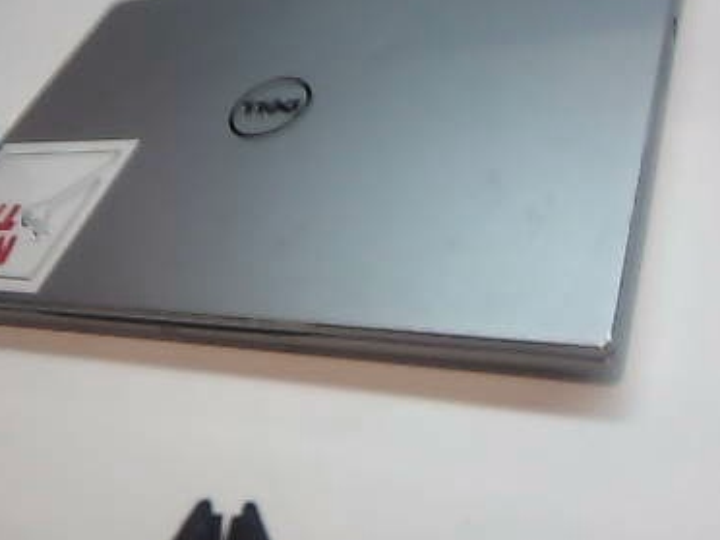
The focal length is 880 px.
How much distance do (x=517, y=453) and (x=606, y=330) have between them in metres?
0.04

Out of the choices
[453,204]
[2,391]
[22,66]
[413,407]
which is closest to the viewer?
[413,407]

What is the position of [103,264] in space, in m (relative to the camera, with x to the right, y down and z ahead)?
(-0.104, -0.002, 0.352)

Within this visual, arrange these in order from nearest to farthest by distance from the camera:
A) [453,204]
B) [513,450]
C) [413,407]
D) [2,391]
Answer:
[513,450]
[413,407]
[453,204]
[2,391]

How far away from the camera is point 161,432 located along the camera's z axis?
0.31m

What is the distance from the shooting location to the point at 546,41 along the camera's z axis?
353 mm

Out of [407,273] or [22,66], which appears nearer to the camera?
[407,273]

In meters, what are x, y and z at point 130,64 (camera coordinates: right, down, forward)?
(-0.122, -0.109, 0.457)

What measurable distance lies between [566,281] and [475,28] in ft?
0.49

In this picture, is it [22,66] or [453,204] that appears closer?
[453,204]

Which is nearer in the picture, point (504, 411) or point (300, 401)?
point (504, 411)

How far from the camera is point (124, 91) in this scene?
440 mm

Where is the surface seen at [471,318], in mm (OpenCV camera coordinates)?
(34, 15, 275)

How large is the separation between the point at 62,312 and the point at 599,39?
0.24m

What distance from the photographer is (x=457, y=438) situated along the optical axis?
0.892ft

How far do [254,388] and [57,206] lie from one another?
146 mm

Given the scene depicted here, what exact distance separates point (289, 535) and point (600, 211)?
5.48 inches

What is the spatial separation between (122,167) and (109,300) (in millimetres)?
82

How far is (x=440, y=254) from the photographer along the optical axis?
0.972 ft

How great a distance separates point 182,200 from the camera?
363mm

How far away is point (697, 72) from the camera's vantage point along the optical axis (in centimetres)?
34.1

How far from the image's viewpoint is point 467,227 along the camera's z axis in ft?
0.99

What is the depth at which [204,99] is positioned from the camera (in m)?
0.41
